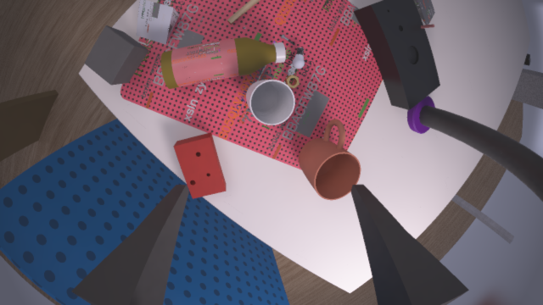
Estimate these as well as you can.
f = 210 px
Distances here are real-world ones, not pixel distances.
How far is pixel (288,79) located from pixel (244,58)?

Roughly 3.4 in

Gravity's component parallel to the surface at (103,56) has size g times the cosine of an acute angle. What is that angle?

Roughly 90°

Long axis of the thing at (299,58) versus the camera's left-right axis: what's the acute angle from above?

Roughly 81°

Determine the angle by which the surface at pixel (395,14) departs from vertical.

Roughly 90°

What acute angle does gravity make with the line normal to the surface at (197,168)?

Roughly 0°

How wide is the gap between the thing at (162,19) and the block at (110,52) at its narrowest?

Roughly 0.3 in

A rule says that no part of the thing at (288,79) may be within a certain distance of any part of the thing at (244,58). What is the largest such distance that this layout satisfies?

Roughly 1.1 in

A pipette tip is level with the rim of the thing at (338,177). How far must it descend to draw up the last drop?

Roughly 3.0 in

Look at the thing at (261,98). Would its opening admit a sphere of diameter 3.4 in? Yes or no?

No

